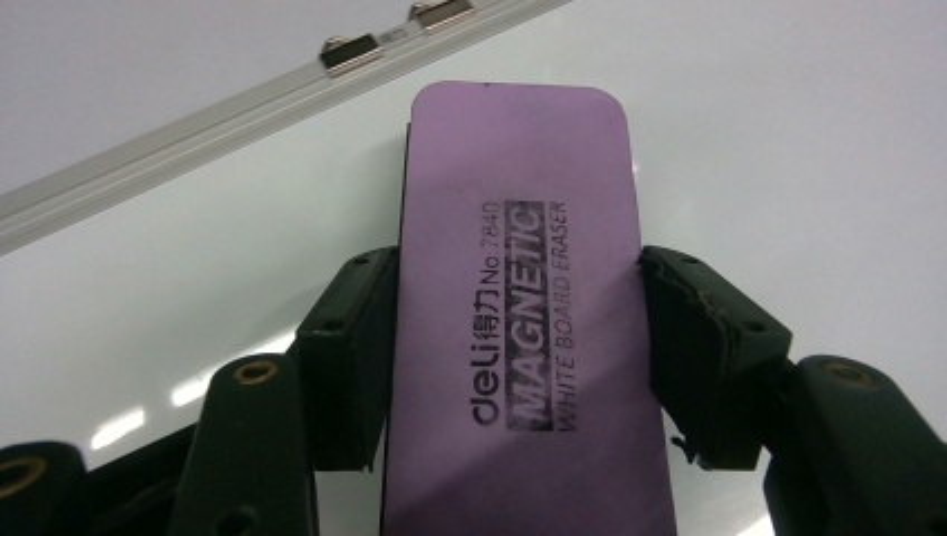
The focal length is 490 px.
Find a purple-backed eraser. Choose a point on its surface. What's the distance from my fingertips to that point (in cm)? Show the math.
Where the fingertips would meet: at (514, 300), depth ≈ 11.4 cm
Purple-backed eraser: at (528, 456), depth ≈ 7.7 cm
Forward = object depth - fingertip depth = 7.7 - 11.4 = -3.7 cm
Right of the fingertips ≈ -0.1 cm
Down from the fingertips ≈ 2.2 cm
Distance = sqrt(forward^2 + right^2 + down^2) = sqrt((-3.7)^2 + (-0.1)^2 + 2.2^2) = 4.3 cm
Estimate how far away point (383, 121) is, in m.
0.15
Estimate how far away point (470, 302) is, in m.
0.09
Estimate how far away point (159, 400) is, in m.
0.12
